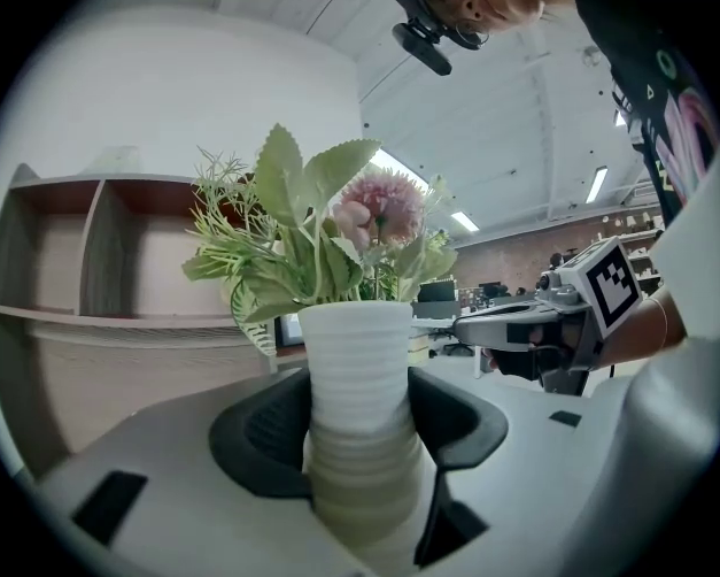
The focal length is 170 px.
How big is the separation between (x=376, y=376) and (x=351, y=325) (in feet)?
0.10

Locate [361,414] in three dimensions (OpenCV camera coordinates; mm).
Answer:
(0, 68, 82)

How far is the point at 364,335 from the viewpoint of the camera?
85mm

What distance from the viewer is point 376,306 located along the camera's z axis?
85 mm

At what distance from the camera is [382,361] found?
8.8 cm

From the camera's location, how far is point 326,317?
87 mm

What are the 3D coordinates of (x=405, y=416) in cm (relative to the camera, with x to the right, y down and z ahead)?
(2.7, 7.5, 8.6)

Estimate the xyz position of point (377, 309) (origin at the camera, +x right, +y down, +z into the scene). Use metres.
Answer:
(0.009, 0.011, 0.085)

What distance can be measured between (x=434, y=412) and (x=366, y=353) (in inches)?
1.88

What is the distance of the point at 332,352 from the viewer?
86 millimetres

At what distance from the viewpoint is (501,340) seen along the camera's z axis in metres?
0.11

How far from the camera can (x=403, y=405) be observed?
88 mm

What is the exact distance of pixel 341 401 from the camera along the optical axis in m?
0.08

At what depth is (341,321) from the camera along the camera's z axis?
0.279ft
